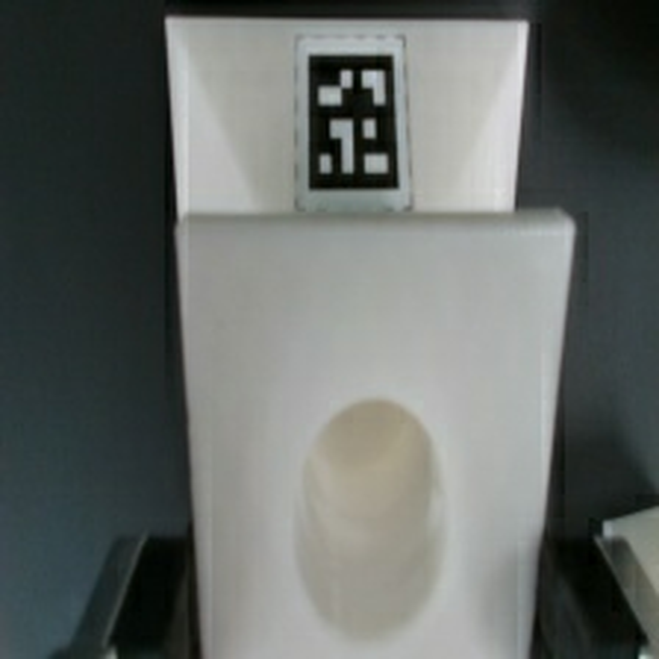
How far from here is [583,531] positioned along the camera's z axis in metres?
0.152

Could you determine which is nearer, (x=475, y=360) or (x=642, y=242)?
(x=475, y=360)

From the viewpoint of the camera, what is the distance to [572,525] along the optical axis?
0.152 meters

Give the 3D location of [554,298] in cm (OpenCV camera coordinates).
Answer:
(3.0, -0.2, 6.3)

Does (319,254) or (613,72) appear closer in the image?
(319,254)

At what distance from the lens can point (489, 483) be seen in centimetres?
6.7

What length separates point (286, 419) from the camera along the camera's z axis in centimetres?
6.4

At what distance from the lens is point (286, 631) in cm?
6.7

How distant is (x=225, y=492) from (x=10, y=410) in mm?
106

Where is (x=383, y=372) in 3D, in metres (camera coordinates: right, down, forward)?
(0.007, 0.004, 0.064)

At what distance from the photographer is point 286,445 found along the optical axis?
0.210 ft

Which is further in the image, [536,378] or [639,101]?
[639,101]

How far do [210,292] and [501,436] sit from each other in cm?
4.2

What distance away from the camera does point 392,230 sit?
0.061 m

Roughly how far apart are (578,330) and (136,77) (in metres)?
0.130

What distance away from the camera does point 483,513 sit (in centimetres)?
6.8

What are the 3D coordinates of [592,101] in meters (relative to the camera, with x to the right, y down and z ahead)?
(0.070, -0.034, 0.127)

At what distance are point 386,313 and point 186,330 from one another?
2.6 cm

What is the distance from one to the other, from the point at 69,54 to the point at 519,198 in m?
0.121

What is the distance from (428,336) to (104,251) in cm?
10.0

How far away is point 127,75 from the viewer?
4.71 inches
